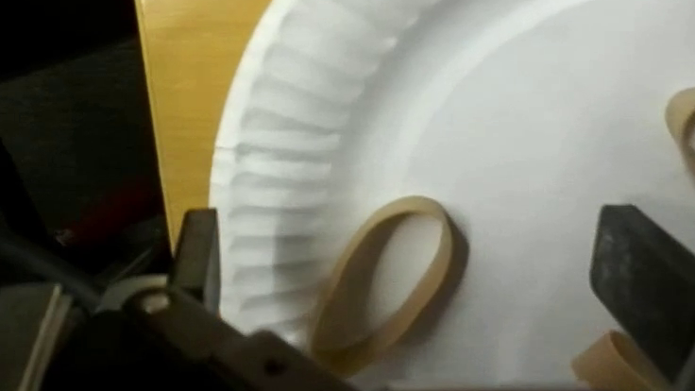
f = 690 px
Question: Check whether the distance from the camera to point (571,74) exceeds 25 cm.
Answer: No.

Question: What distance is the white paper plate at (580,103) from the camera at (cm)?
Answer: 16.9

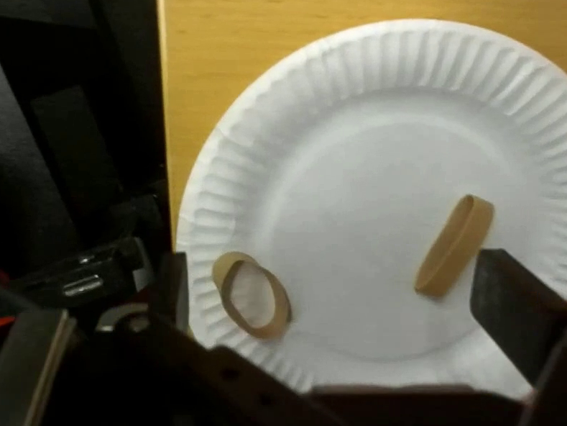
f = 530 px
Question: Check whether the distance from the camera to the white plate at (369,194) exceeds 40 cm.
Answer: No.

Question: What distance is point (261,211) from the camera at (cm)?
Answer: 27.2

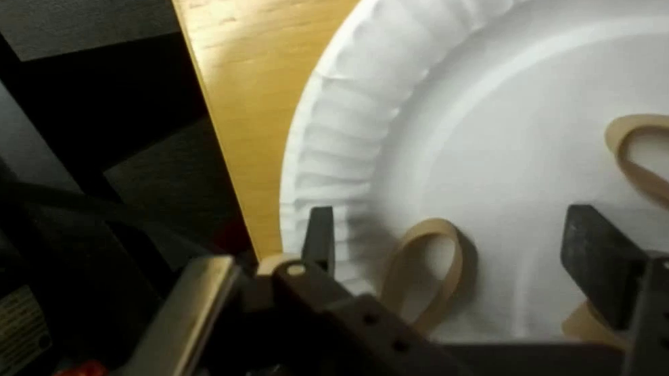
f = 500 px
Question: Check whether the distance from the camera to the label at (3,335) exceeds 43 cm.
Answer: No.

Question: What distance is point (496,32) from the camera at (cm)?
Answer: 14.2

